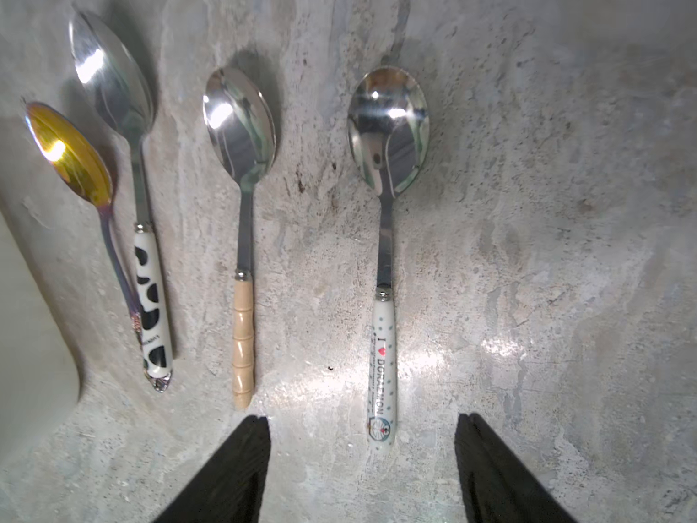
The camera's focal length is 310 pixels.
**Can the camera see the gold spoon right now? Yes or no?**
Yes

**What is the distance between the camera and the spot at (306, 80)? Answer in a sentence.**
The camera is 5.7 inches from the spot at (306, 80).

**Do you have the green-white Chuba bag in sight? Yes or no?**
No

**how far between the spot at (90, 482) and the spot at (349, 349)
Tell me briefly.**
~9.4 inches

